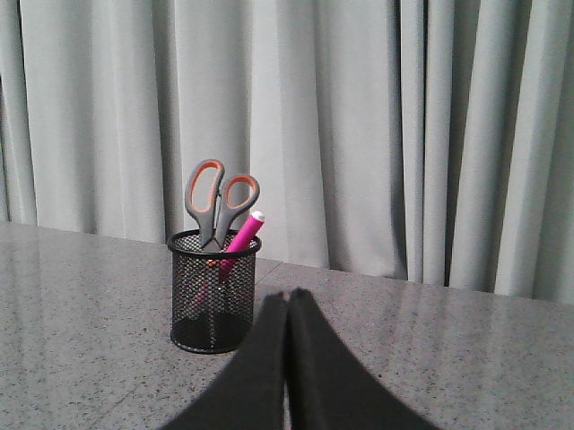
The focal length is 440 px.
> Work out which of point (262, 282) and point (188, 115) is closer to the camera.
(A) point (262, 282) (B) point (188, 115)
A
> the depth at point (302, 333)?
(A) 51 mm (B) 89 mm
B
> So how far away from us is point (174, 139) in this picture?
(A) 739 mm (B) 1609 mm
A
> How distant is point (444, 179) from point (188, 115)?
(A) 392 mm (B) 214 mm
A
